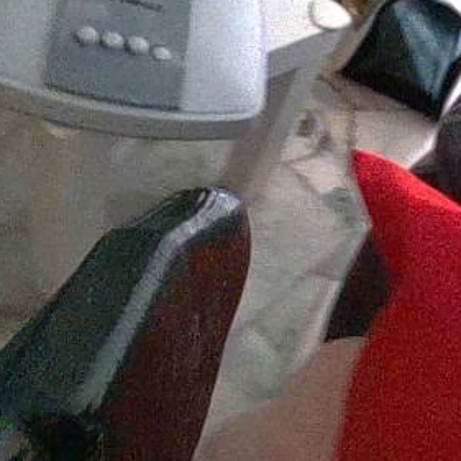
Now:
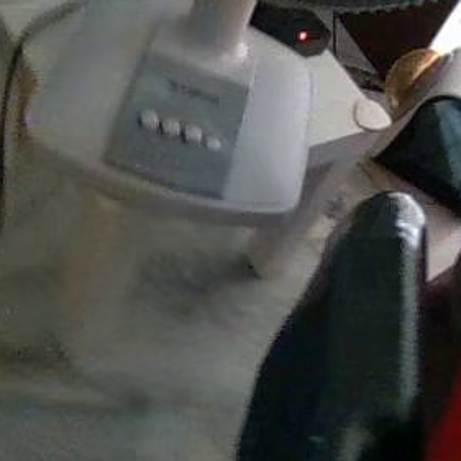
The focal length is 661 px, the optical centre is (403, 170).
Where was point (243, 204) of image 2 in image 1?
[204, 113]
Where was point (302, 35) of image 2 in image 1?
out of view
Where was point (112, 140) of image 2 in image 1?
[50, 60]
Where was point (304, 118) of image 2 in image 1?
[257, 21]
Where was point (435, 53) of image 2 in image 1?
out of view
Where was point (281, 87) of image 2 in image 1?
out of view
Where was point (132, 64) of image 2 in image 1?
out of view
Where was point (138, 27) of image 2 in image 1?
out of view
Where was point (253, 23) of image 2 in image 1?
out of view
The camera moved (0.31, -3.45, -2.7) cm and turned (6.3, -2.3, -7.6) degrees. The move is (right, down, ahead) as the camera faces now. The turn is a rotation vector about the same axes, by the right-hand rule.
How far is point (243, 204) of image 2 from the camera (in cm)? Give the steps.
Same point in image 1: (204, 113)
Lens distortion: small
With the camera's turn undone = (204, 113) rotated by (-6.3, 2.3, 7.6) degrees = (238, 162)
Parallax in y = 162 - 204 = -42 px
Pixels from centre = 162 - 170 = -8 px
Depth = (focal length × move down - pixels from centre × move ahead) / parallax = (661 × (-3.45) - (-8) × (-2.7)) / (-42) = (-2280.45 - 21.6) / (-42) = -2302.05 / (-42) = 54.8 cm
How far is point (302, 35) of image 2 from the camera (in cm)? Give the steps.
Same point in image 1: out of view, so can't triangulate
Depth ≈ 73.6 cm
